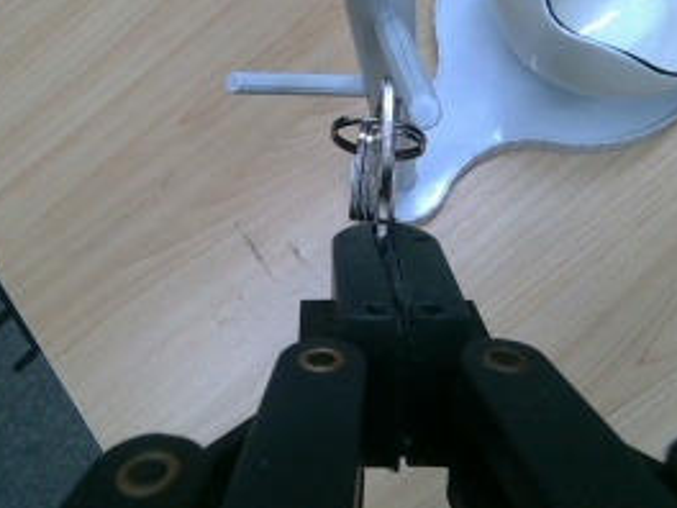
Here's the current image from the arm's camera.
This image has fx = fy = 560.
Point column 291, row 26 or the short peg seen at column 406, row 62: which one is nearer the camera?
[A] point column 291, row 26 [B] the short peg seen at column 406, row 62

B

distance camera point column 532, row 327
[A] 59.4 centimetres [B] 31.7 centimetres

B

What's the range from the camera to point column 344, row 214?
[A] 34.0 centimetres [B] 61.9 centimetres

A

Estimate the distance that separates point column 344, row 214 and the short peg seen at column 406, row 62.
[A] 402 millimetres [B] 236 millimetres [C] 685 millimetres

B

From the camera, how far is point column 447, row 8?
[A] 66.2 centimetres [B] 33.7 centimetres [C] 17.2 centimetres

B

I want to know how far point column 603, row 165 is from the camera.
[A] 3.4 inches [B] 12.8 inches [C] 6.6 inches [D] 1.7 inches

B

